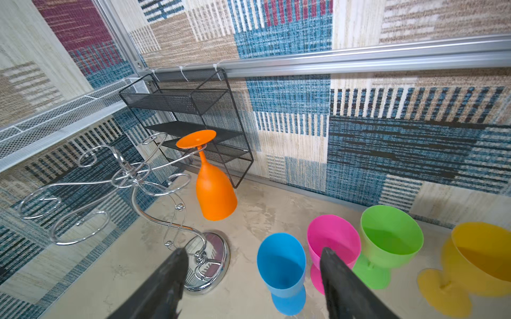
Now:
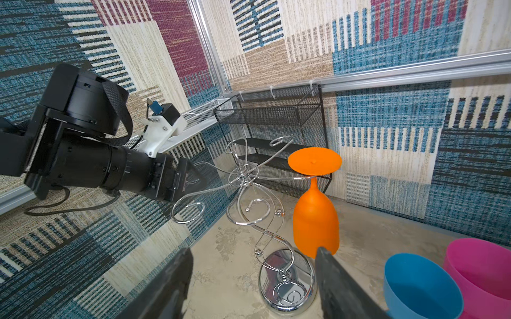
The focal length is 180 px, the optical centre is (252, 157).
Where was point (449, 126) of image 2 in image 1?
[334, 113]
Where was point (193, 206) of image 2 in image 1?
[115, 198]
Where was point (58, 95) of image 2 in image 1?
moved
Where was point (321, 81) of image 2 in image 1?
[225, 65]
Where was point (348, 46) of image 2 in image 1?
[246, 29]
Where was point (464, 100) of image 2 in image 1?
[341, 91]
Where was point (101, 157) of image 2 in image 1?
out of view
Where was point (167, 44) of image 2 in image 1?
[39, 5]
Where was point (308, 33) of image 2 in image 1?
[207, 8]
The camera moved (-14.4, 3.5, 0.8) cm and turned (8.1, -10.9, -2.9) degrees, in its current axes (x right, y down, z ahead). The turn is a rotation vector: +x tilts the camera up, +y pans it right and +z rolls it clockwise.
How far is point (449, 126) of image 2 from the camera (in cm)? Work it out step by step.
In image 1: (334, 113)
Lens distortion: small
Corrected for the turn = (334, 113) rotated by (-8.1, 10.9, 2.9) degrees = (379, 141)
Shift in x = 379 − 449 = -70 px
Pixels from centre = 379 − 252 = 127 px
Depth = (focal length × move right − pixels from centre × move ahead) / shift = (180 × (-14.4) − 127 × 0.8) / (-70) = (-2592 − 101.6) / (-70) = -2693.6 / (-70) = 38.5 cm
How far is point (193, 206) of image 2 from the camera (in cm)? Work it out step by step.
In image 1: (115, 198)
Lens distortion: small
Corrected for the turn = (115, 198) rotated by (-8.1, 10.9, 2.9) degrees = (157, 214)
Shift in x = 157 − 193 = -36 px
Pixels from centre = 157 − 252 = -95 px
Depth = (focal length × move right − pixels from centre × move ahead) / shift = (180 × (-14.4) − (-95) × 0.8) / (-36) = (-2592 − (-76)) / (-36) = -2516 / (-36) = 69.9 cm
